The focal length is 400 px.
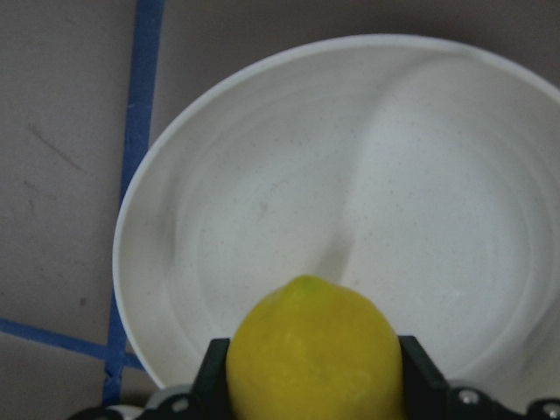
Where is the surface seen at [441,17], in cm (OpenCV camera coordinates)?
(5.4, -6.6, 13.9)

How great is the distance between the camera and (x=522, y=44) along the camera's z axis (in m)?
0.14

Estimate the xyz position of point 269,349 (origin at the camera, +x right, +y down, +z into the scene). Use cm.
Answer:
(-0.5, 4.1, 11.5)

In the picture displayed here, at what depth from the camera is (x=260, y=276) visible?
0.602 feet

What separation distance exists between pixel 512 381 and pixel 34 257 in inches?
9.24

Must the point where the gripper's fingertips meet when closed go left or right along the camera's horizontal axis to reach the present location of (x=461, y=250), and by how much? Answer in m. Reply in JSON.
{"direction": "right", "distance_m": 0.063}

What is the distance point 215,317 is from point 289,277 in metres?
0.04

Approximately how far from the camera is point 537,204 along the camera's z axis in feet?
0.51

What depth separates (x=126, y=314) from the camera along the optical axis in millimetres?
168

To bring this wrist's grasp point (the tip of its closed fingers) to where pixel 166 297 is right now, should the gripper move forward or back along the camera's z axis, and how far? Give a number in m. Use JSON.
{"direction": "forward", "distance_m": 0.024}

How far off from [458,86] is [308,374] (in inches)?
4.10

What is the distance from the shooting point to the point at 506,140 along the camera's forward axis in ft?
0.48

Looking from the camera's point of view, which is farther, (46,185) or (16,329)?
(16,329)

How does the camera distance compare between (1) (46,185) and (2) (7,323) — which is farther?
(2) (7,323)

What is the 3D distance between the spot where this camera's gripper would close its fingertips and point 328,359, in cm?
5.2

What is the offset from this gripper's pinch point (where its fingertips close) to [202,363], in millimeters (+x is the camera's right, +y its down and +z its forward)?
(-38, -8, -26)

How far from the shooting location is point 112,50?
6.06 inches

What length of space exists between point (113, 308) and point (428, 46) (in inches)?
7.20

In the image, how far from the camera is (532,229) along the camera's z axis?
0.531 ft

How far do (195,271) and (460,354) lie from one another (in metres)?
0.13

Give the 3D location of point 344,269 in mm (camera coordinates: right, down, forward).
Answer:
(26, 27, 179)

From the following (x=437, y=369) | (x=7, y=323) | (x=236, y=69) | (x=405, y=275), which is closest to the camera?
(x=437, y=369)

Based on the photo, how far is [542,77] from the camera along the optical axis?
0.14 meters

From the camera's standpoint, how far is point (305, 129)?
0.508 ft

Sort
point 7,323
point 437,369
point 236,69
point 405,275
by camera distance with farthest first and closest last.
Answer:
point 7,323, point 405,275, point 236,69, point 437,369

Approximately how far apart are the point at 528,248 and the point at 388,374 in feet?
0.30

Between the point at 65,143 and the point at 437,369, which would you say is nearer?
the point at 437,369
